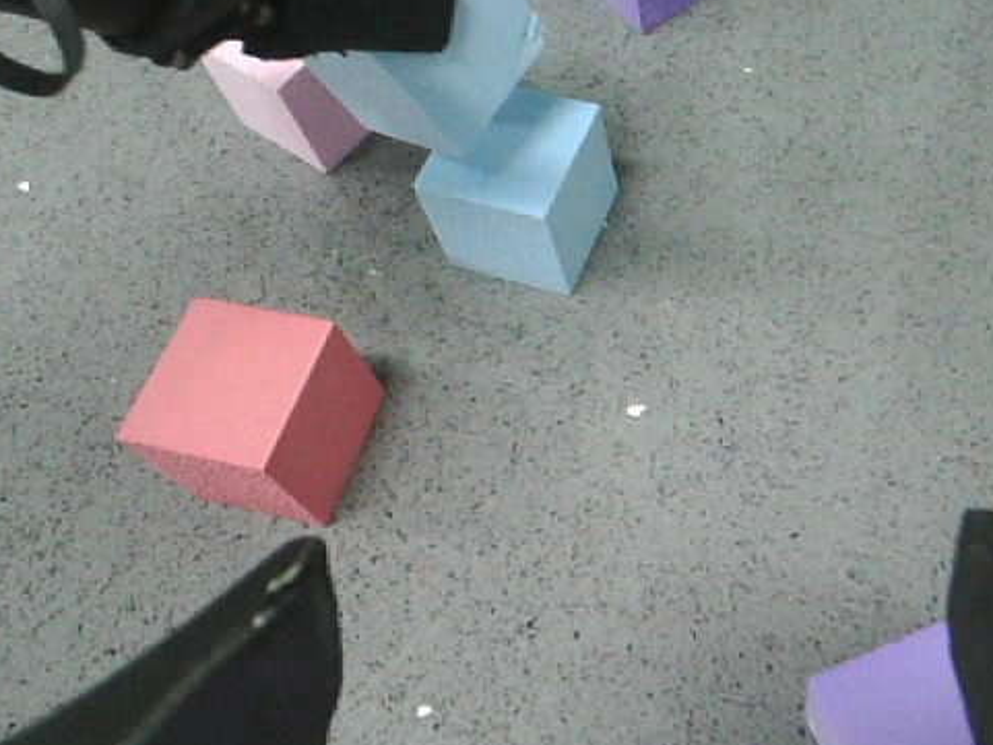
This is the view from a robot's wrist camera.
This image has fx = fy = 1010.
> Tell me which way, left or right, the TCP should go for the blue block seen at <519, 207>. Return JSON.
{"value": "left"}
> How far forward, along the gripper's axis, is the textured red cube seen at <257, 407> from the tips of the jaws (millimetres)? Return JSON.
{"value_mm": 233}
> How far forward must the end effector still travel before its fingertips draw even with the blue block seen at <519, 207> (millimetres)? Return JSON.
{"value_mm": 291}
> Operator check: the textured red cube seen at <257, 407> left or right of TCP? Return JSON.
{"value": "left"}
